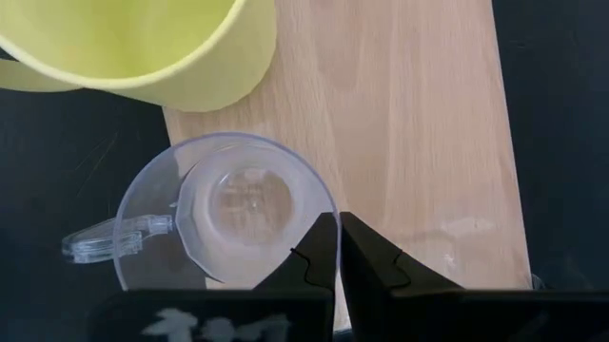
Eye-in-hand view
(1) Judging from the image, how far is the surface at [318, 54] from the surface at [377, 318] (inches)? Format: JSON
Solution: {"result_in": 5.3}
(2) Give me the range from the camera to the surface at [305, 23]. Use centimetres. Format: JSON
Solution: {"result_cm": 16.1}
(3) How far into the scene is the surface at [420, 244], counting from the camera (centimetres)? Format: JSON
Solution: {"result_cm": 17.4}
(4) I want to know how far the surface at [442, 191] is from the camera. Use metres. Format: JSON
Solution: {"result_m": 0.171}
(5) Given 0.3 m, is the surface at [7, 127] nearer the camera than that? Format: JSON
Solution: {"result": true}
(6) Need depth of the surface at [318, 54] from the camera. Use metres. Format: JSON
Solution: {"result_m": 0.162}
